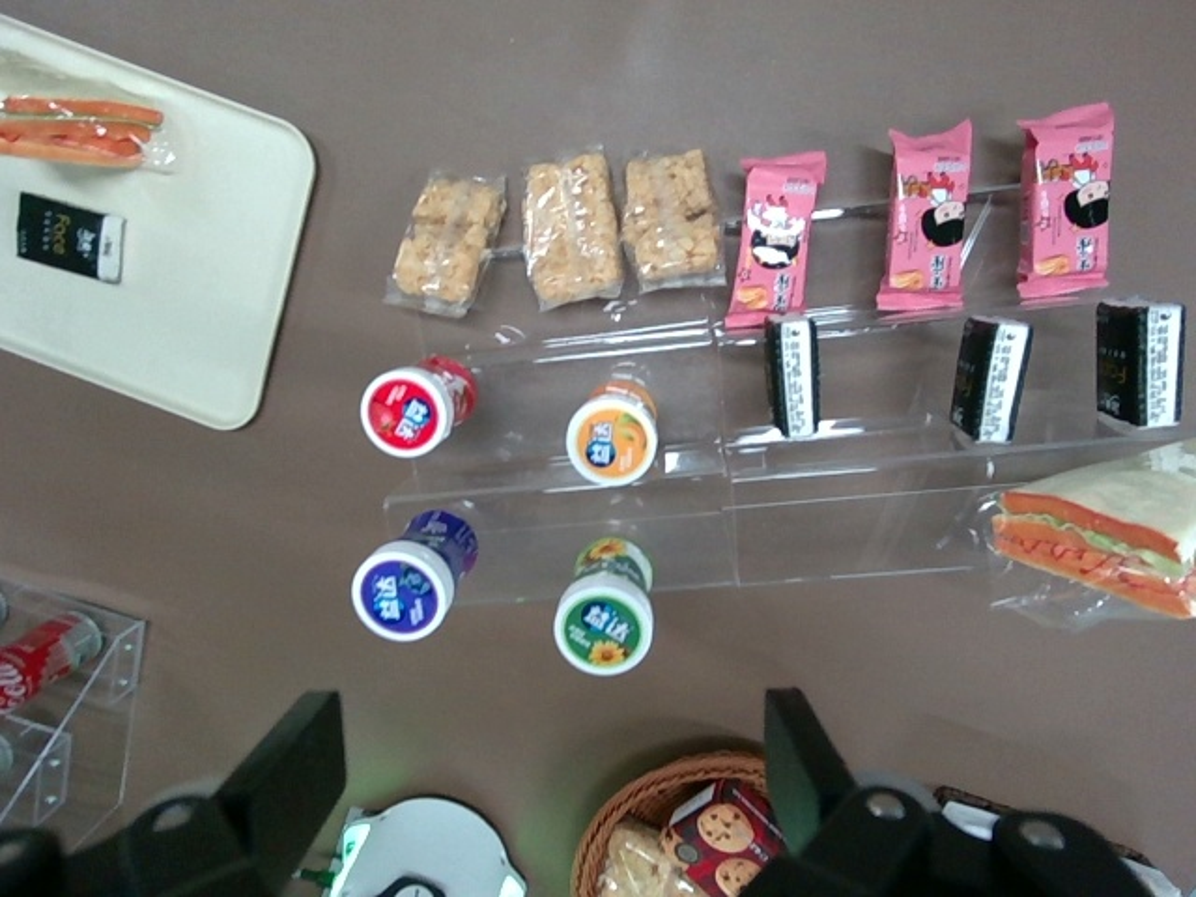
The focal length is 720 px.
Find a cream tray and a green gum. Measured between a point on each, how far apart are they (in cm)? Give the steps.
Cream tray: at (176, 299), depth ~ 61.3 cm
Green gum: at (606, 625), depth ~ 39.7 cm
Gap across the image ~ 43.2 cm
Depth gap = 61.3 - 39.7 = 21.6 cm
Total distance = sqrt(gap across the image**2 + depth gap**2) = sqrt(43.2**2 + 21.6**2) = 48.3 cm
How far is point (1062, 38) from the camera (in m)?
0.513
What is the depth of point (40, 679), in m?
0.631
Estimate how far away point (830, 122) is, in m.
0.539
